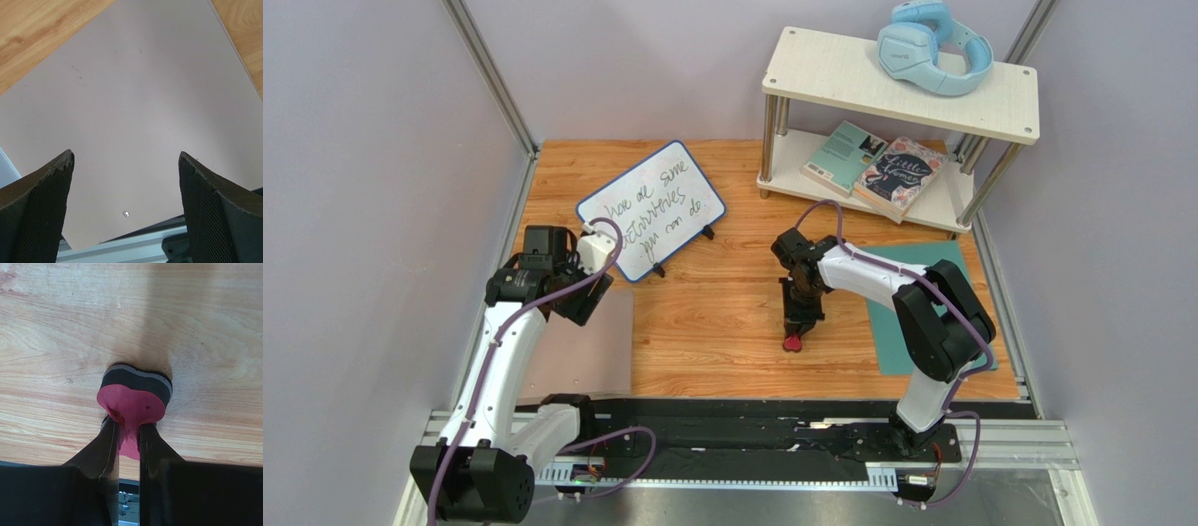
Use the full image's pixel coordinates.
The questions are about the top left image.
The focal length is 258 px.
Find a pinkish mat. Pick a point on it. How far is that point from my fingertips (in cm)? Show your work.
Where the fingertips would meet: pixel (125, 156), depth ≈ 14.9 cm
Pinkish mat: pixel (137, 98), depth ≈ 27.8 cm
Forward = object depth - fingertip depth = 27.8 - 14.9 = 12.9 cm
Right of the fingertips ≈ 1.3 cm
Down from the fingertips ≈ -4.7 cm
Straight-line distance = √(forward² + right² + down²) = √(12.9² + 1.3² + (-4.7)²) = 13.8 cm
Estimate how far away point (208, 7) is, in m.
0.230
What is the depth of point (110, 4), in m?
0.250
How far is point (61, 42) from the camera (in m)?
0.278
